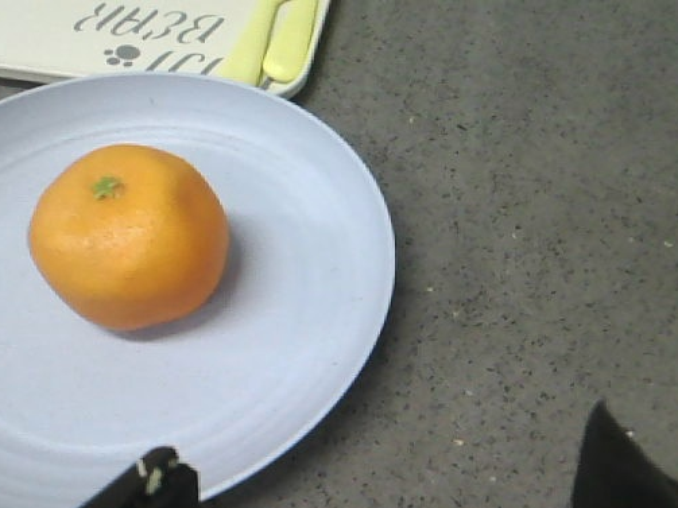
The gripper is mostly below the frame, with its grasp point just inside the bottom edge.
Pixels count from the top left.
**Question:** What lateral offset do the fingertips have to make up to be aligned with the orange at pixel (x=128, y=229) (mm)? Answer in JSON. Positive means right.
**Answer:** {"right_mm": -90}

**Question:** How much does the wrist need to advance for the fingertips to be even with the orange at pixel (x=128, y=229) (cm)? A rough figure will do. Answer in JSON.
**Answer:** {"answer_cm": 13}

